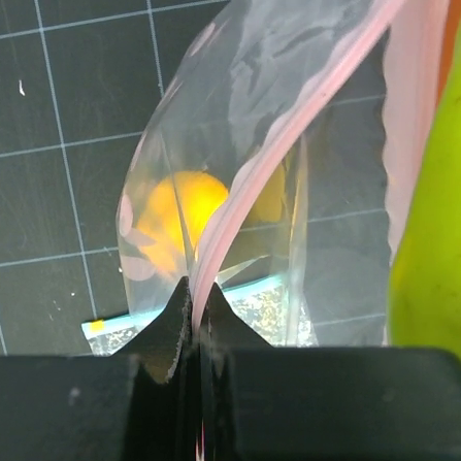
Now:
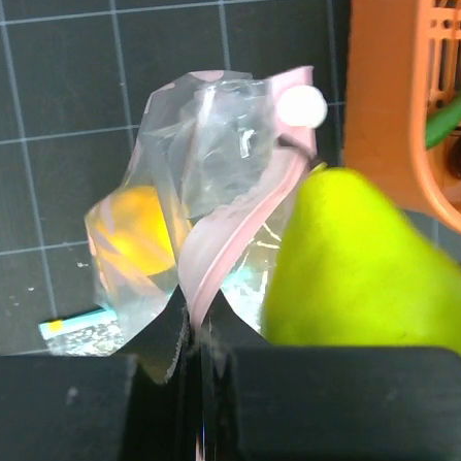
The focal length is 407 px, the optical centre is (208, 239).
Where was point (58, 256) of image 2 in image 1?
[98, 261]
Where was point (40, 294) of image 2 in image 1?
[81, 298]
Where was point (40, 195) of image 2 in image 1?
[80, 200]
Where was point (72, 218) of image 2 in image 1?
[111, 223]
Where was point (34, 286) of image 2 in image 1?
[75, 290]
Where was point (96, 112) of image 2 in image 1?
[133, 115]
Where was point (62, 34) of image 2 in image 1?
[98, 37]
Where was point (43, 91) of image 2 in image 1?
[81, 95]
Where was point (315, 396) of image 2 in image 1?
on the gripper
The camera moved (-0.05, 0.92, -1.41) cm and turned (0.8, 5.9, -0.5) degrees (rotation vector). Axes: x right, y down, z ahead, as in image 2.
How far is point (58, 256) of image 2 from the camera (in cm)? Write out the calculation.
In image 1: (98, 261)
Lens distortion: small
Corrected for the turn = (98, 261) rotated by (-0.8, -5.9, 0.5) degrees = (51, 266)
Shift in y = 266 - 256 = 10 px
Pixels from centre = 266 - 239 = 27 px
Depth = (focal length × move down - pixels from centre × move ahead) / shift = (407 × 0.92 - 27 × (-1.41)) / 10 = (374.44 - (-38.07)) / 10 = 412.51 / 10 = 41.3 cm
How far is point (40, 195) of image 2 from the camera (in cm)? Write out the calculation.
In image 1: (80, 200)
Lens distortion: small
Corrected for the turn = (80, 200) rotated by (-0.8, -5.9, 0.5) degrees = (33, 203)
Shift in y = 203 - 195 = 8 px, too small to triangulate
Depth by eye ≈ 39.9 cm
